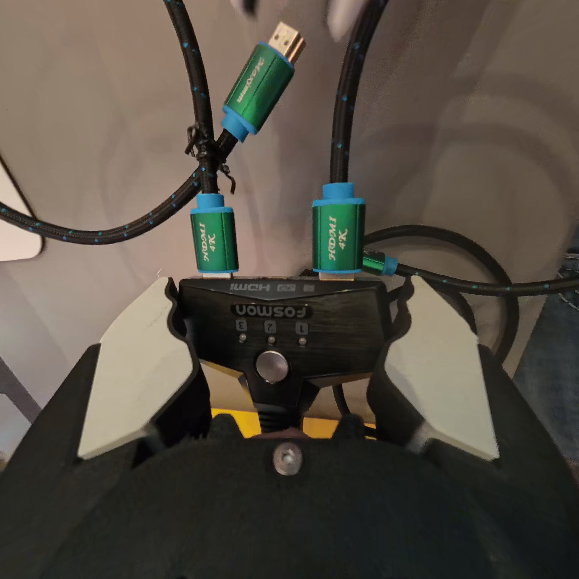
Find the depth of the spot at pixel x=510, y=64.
about 125 mm
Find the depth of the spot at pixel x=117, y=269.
about 224 mm
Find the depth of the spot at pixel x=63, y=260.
about 229 mm
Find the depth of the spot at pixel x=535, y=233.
about 158 mm
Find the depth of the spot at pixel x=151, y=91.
about 156 mm
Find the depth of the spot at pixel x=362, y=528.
about 40 mm
